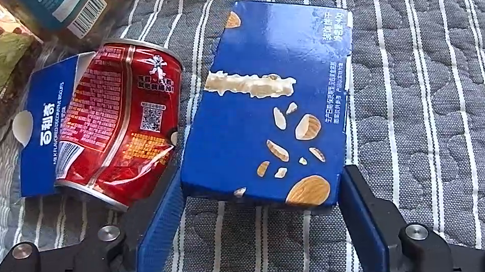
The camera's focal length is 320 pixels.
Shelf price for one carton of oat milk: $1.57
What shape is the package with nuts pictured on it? It is a rectangular box.
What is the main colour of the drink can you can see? The can is mainly red.
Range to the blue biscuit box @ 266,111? 11.4 centimeters
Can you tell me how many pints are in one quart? Two pints
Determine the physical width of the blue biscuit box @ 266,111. 5.5 centimeters
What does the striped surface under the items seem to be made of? Fabric, possibly quilted
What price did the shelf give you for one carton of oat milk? $1.57
